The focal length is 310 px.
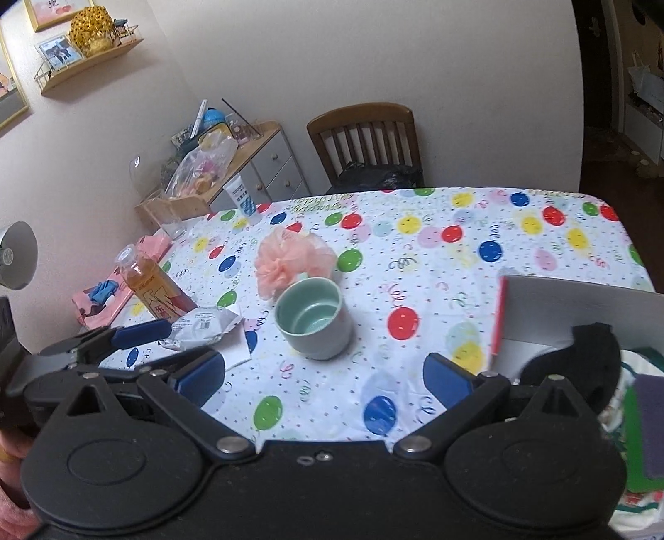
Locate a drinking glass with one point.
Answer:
(170, 218)

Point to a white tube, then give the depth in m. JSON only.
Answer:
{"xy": [243, 200], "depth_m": 0.662}

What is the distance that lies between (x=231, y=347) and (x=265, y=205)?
1.365ft

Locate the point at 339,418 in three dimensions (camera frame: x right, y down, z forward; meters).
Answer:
(0.017, 0.155, 0.331)

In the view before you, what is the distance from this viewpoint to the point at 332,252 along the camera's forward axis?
47.0 centimetres

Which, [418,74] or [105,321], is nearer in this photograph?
[105,321]

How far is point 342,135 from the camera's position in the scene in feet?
3.913

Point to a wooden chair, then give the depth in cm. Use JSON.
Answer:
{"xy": [365, 137], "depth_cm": 117.7}

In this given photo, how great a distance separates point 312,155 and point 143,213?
76.9 centimetres

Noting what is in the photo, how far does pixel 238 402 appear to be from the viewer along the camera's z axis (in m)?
0.391

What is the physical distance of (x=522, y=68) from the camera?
2.440 ft

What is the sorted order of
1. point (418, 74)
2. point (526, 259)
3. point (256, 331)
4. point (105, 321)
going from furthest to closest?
point (418, 74)
point (105, 321)
point (256, 331)
point (526, 259)

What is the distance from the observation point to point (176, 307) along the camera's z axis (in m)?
0.491

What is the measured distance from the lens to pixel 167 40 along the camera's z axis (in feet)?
3.128

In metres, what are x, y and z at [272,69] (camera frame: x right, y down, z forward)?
(-0.213, -0.870, 1.030)

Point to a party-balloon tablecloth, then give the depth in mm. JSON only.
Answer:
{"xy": [519, 233], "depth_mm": 419}

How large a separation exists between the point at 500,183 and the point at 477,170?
12.3 cm

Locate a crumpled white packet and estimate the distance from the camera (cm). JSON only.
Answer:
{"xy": [208, 326], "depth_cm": 44.5}

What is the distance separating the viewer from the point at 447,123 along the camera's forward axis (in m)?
1.027

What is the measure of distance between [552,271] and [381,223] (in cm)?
30.9

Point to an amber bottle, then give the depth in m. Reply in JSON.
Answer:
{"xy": [156, 289], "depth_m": 0.456}

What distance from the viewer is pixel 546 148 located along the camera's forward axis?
3.066 feet

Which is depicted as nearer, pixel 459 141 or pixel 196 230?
pixel 196 230
